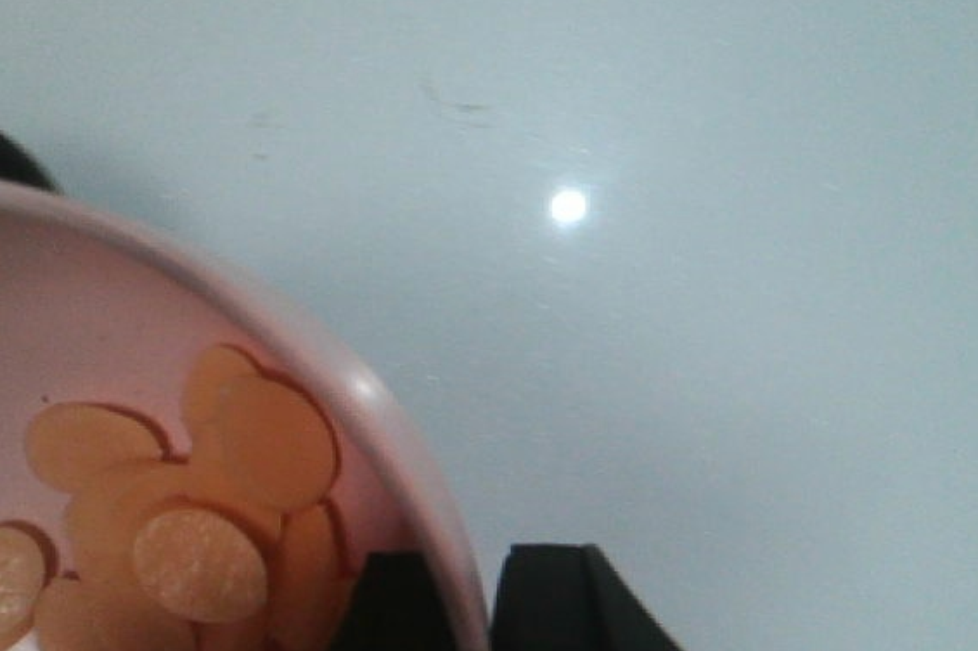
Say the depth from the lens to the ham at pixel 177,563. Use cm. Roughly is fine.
14cm.
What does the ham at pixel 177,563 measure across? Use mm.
21mm.
